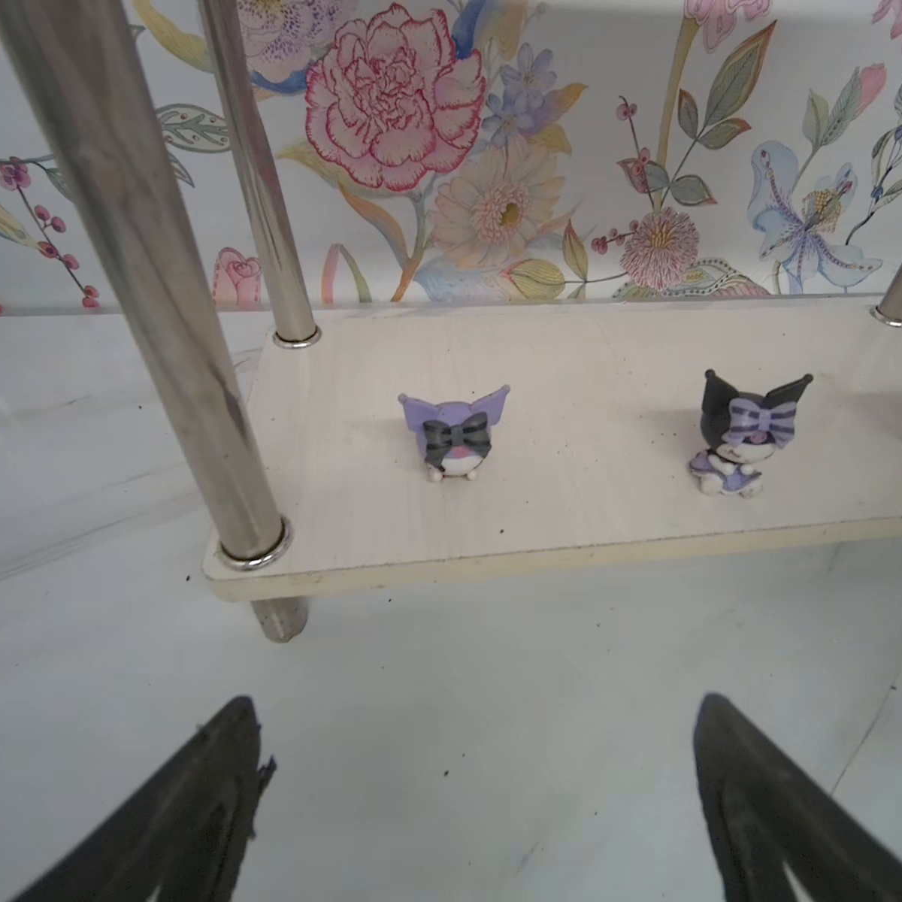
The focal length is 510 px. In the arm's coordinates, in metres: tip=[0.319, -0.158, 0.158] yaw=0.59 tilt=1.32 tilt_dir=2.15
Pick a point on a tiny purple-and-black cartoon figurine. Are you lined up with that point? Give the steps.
Tiny purple-and-black cartoon figurine: at (453, 427)
Going straight down, the gripper lands at: (449, 900)
Error right in the image: about -0.006 m
Error up in the image: about 0.136 m
Image right, in the arm's axes = (cos(yaw), sin(yaw)) = (cos(0.59), sin(0.59)) = (0.831, 0.556)
Image up, in the arm's axes = (-sin(yaw), cos(yaw)) = (-0.556, 0.831)
Move = error right * image right + error up * image up = -0.006 * (0.831, 0.556) + 0.136 * (-0.556, 0.831) = (-0.081, 0.110) m
New position = tip + move = (0.319, -0.158) + (-0.081, 0.110) = (0.238, -0.048) m
Distance to move = sqrt((-0.081)^2 + 0.110^2) = 0.137 m
Lined up (within 0.02 m)? 0.137 >= 0.02, so no
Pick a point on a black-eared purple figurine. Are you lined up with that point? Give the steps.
Black-eared purple figurine: at (749, 424)
Going straight down, the gripper lands at: (449, 900)
Error right in the image: about 0.127 m
Error up in the image: about 0.135 m
Image right, in the arm's axes = (cos(yaw), sin(yaw)) = (cos(0.59), sin(0.59)) = (0.831, 0.556)
Image up, in the arm's axes = (-sin(yaw), cos(yaw)) = (-0.556, 0.831)
Move = error right * image right + error up * image up = 0.127 * (0.831, 0.556) + 0.135 * (-0.556, 0.831) = (0.030, 0.183) m
New position = tip + move = (0.319, -0.158) + (0.030, 0.183) = (0.349, 0.025) m
Distance to move = sqrt(0.030^2 + 0.183^2) = 0.185 m
Lined up (within 0.02 m)? 0.185 >= 0.02, so no
